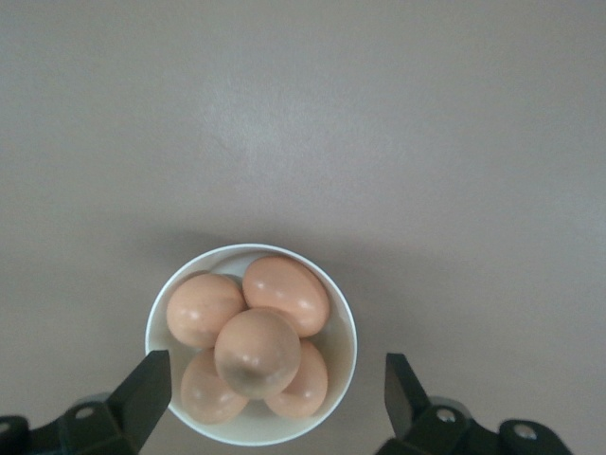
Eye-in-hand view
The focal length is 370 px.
[INFO] topmost egg position in the image: (x=257, y=352)
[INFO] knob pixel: knob not found
